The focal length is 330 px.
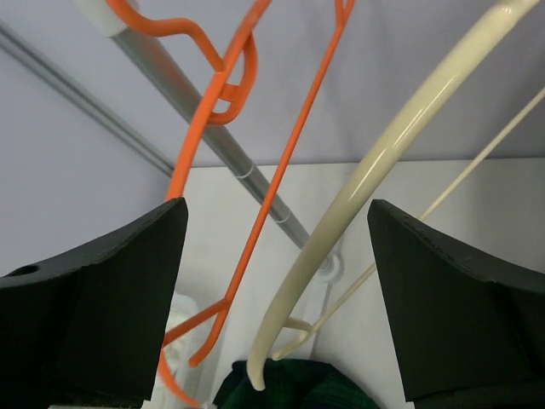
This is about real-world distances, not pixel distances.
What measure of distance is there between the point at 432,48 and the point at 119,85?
1.837 feet

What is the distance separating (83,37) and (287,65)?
354 mm

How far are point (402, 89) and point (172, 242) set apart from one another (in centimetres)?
46.4

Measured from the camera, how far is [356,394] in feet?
1.58

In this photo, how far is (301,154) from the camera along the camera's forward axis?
700 mm

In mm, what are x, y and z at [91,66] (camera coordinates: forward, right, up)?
(618, -341, 248)

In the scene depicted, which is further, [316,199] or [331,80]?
[316,199]

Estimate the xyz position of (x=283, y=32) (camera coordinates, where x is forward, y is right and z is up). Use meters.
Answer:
(0.448, 0.015, 0.224)

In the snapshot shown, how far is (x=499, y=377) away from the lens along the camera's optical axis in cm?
6.5

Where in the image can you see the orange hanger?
(281,170)

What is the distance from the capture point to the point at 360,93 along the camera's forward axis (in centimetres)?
50.9

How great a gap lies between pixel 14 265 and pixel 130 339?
70.3 cm

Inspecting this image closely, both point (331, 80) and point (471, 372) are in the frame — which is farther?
point (331, 80)

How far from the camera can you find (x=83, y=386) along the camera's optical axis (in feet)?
0.24

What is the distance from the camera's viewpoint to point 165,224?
0.12 meters

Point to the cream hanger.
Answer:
(383,163)

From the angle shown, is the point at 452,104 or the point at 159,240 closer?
the point at 159,240

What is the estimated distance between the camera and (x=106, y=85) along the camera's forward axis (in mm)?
665

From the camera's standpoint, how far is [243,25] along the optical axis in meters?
0.20
